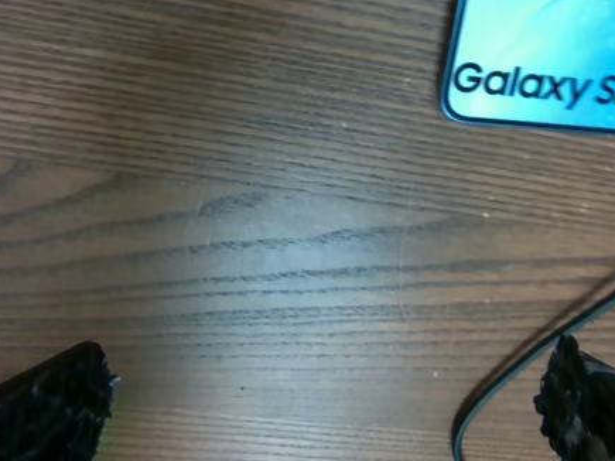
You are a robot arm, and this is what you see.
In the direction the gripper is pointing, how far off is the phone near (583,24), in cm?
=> Around 7 cm forward.
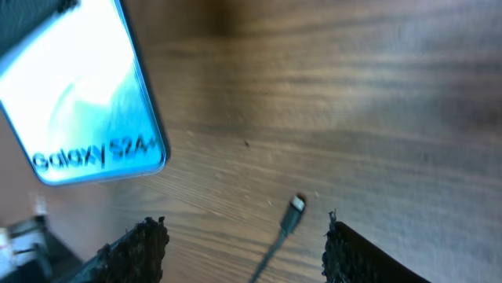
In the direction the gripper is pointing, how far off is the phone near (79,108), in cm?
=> Around 4 cm forward.
